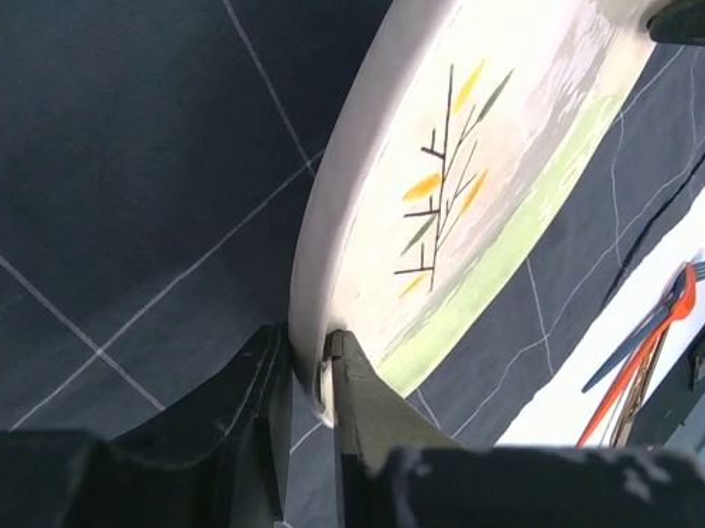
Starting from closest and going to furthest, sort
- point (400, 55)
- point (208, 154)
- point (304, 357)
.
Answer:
1. point (400, 55)
2. point (304, 357)
3. point (208, 154)

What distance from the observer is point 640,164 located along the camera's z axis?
339mm

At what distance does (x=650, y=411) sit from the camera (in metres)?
0.546

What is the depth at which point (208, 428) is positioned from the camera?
78mm

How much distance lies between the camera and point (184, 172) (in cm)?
15.1

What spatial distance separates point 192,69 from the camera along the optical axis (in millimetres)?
144

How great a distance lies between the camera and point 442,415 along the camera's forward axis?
11.53 inches

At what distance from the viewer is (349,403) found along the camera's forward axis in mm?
90

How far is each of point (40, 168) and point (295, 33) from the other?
7.9 cm

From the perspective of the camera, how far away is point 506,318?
0.974ft

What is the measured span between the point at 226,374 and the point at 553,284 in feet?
0.834

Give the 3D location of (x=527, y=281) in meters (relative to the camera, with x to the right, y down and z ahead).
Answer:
(0.093, 0.010, 0.297)

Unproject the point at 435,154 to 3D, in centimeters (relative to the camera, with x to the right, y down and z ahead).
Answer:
(2.2, -2.9, 15.0)

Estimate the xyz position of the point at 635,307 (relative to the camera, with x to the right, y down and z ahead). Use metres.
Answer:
(0.210, 0.032, 0.417)

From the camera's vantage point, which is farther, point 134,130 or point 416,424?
point 134,130

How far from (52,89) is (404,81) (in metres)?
0.081

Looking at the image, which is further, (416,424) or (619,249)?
(619,249)

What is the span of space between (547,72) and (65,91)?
14.1 cm

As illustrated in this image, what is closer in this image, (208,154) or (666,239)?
(208,154)

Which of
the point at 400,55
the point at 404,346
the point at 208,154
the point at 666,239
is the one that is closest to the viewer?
the point at 400,55

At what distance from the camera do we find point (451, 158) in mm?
157

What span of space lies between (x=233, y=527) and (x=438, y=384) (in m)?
0.223
